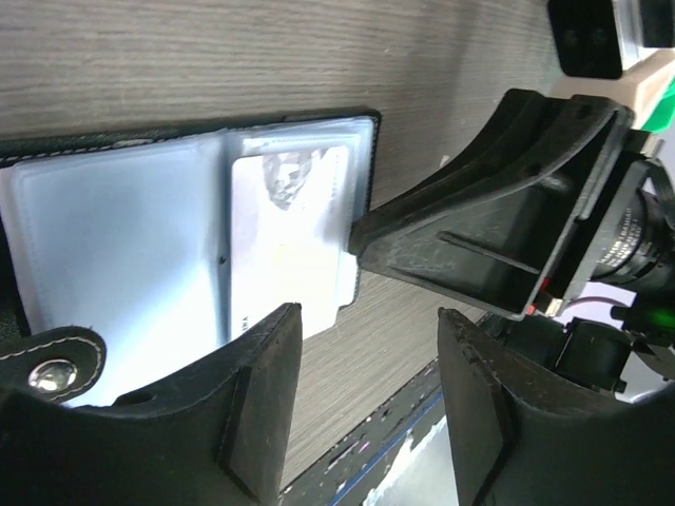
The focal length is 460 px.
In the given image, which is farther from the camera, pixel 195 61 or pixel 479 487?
pixel 195 61

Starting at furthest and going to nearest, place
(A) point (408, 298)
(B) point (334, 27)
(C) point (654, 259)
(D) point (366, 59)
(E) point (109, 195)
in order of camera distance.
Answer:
(A) point (408, 298)
(C) point (654, 259)
(D) point (366, 59)
(B) point (334, 27)
(E) point (109, 195)

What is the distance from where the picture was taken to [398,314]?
315mm

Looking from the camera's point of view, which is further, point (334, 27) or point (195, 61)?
point (334, 27)

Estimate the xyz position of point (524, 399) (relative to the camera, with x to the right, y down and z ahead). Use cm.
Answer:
(2.9, 2.3, 6.8)

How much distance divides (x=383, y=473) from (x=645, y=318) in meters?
0.259

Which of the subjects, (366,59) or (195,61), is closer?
(195,61)

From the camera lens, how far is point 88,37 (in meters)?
0.117

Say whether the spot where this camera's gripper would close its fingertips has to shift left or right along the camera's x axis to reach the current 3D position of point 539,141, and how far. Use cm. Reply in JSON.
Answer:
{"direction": "right", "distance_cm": 7.6}

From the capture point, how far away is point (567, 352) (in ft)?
1.558

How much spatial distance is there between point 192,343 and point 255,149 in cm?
7.6

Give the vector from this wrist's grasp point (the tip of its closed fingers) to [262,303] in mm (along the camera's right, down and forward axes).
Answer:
(-40, 1, 37)

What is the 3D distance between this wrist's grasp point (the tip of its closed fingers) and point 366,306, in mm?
127

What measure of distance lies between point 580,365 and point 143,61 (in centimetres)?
48.8

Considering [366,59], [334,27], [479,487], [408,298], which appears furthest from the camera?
[408,298]

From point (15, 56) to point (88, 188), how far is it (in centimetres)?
3.4

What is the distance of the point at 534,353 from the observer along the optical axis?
0.501m

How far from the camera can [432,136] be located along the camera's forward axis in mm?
261

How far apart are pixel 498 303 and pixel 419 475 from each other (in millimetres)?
383

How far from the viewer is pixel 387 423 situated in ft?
1.228

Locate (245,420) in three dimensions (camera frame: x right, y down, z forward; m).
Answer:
(-0.017, 0.031, 0.085)

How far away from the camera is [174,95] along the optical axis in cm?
13.9

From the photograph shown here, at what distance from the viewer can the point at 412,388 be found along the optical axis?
15.46 inches

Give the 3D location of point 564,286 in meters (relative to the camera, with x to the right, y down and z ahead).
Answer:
(0.101, 0.015, 0.195)

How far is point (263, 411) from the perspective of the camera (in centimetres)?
9.8

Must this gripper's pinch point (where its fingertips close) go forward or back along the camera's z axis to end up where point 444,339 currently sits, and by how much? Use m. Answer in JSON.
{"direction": "back", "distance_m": 0.023}

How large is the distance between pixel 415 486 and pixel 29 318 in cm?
48.2
